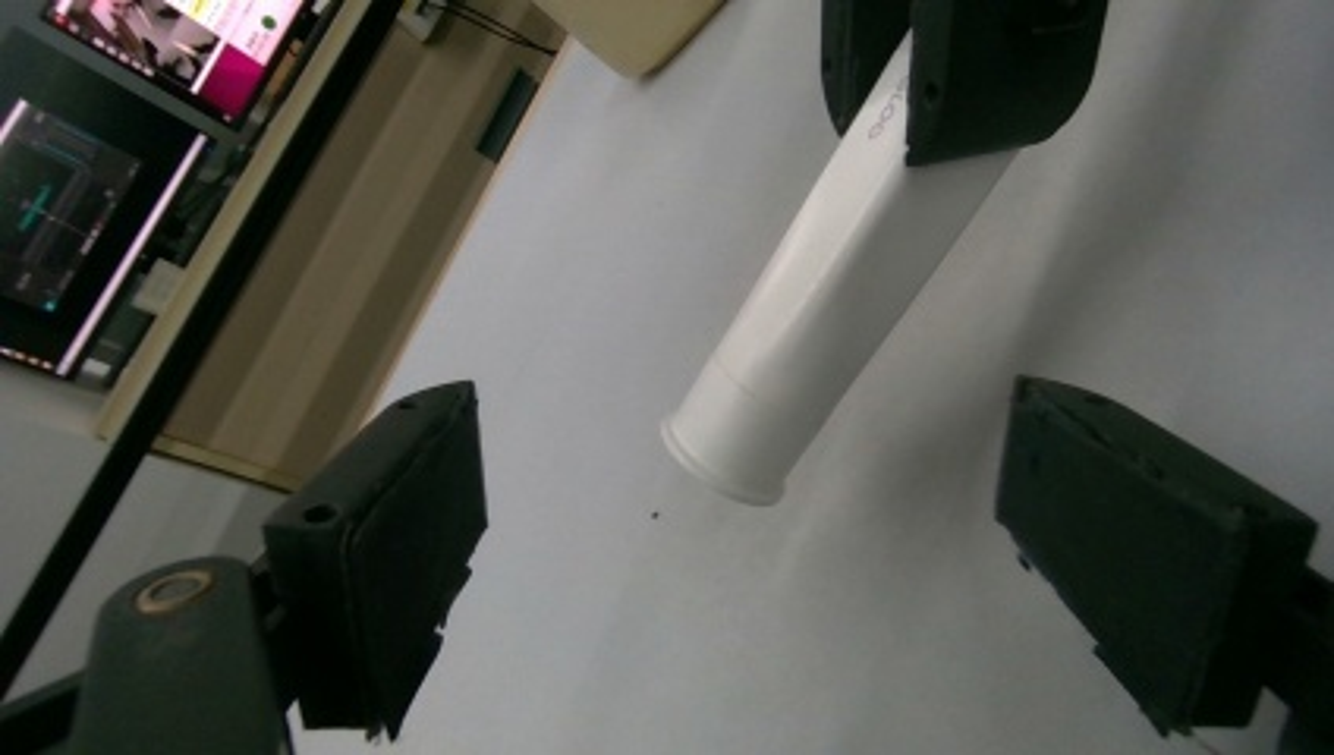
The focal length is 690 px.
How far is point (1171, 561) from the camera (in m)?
0.063
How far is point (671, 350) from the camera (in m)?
0.228
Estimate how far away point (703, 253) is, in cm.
24.0
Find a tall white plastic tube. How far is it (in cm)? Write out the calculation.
Pixel: (885, 212)
Endpoints: (780, 243), (895, 320)
Size in the image = sqrt((895 - 780)^2 + (320 - 243)^2) = 138 px
Actual size ≈ 2.3 cm
Distance = focal length * actual size / size in the image = 690 * 2.3 / 138 = 11.5 cm
